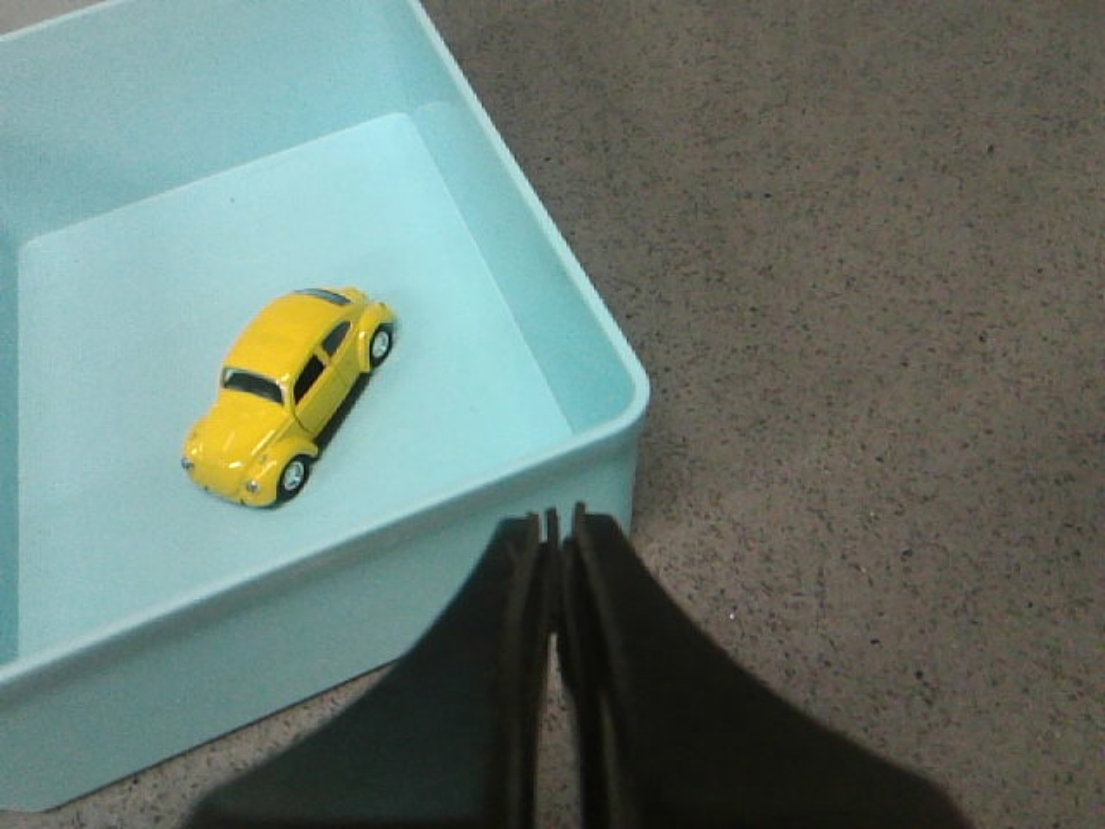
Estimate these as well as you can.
Please check if the yellow beetle at (301, 354)'s width goes beyond 1 in.
a) Yes b) No
Answer: a)
What depth does the camera see the yellow beetle at (301, 354) at?
a) 2.5 in b) 4.4 in c) 7.5 in d) 13.0 in
Answer: d)
How much length does the yellow beetle at (301, 354) have?
a) 3.9 in b) 2.5 in
Answer: a)
